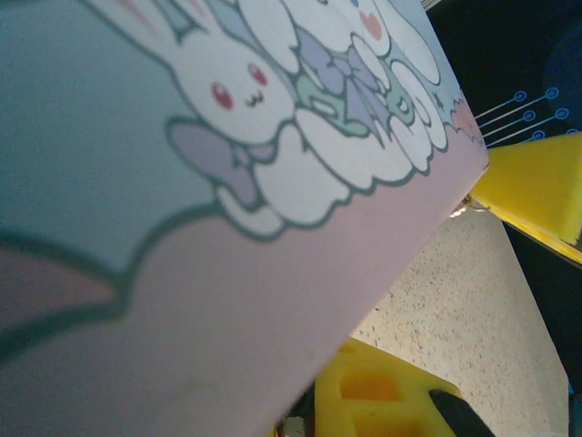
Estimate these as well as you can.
### What's the depth of the tin lid at (227, 182) in this frame?
About 4.5 cm.

### What's the depth of the point at (446, 243) in this frame?
About 30.7 cm.

### What's the depth of the point at (387, 168) in this frame?
About 6.9 cm.

### What's the depth of the point at (497, 280) in this frame?
About 39.7 cm.

### What's the depth of the point at (428, 268) in this frame?
About 25.5 cm.

### What's the depth of the point at (439, 340) in this frame?
About 22.6 cm.

